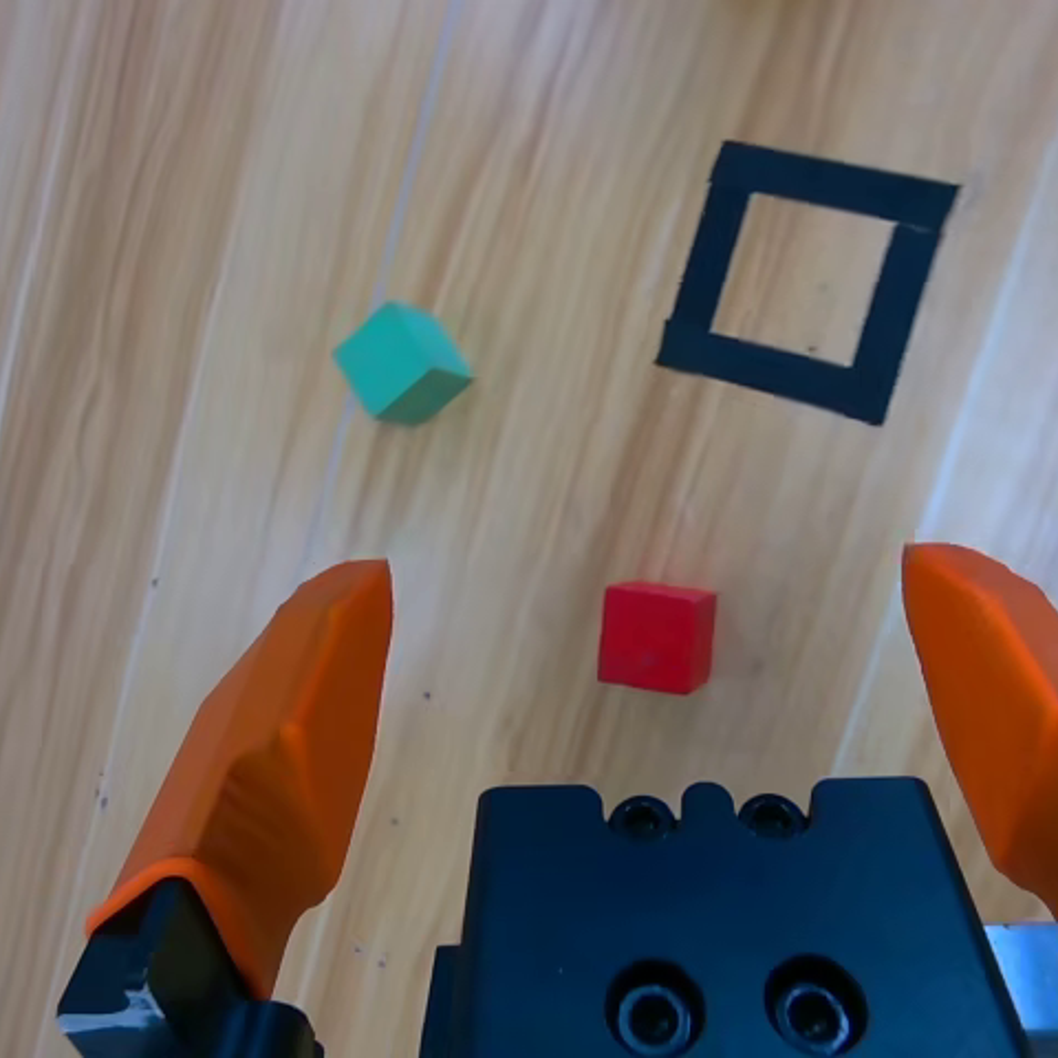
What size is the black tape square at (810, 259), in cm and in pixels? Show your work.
Real size ≈ 10.0 cm
Edge pixels: (770, 394), (840, 164)
Size in pixels = sqrt((840 - 770)^2 + (394 - 164)^2) = 240 px
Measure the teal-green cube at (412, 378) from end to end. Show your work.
Real size ≈ 5.3 cm
Edge pixels: (366, 321), (438, 410)
Size in pixels = sqrt((438 - 366)^2 + (410 - 321)^2) = 114 px
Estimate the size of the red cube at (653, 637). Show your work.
Real size ≈ 4.5 cm
Edge pixels: (603, 632), (711, 643)
Size in pixels = sqrt((711 - 603)^2 + (643 - 632)^2) = 109 px
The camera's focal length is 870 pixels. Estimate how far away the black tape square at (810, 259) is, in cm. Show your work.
Depth = focal length * real size / size in pixels = 870 * 10.0 / 240 = 36.2 cm
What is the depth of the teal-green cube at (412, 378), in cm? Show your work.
Depth = focal length * real size / size in pixels = 870 * 5.3 / 114 = 40.4 cm
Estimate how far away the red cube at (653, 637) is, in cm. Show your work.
Depth = focal length * real size / size in pixels = 870 * 4.5 / 109 = 35.9 cm
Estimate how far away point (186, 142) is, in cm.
48.1
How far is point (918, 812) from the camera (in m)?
0.078
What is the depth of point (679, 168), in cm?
38.7
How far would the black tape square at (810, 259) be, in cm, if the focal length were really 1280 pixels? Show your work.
Depth = focal length * real size / size in pixels = 1280 * 10.0 / 240 = 53.3 cm
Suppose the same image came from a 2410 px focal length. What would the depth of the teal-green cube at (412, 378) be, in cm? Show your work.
Depth = focal length * real size / size in pixels = 2410 * 5.3 / 114 = 112.0 cm
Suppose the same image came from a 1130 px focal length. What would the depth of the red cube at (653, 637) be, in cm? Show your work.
Depth = focal length * real size / size in pixels = 1130 * 4.5 / 109 = 46.7 cm
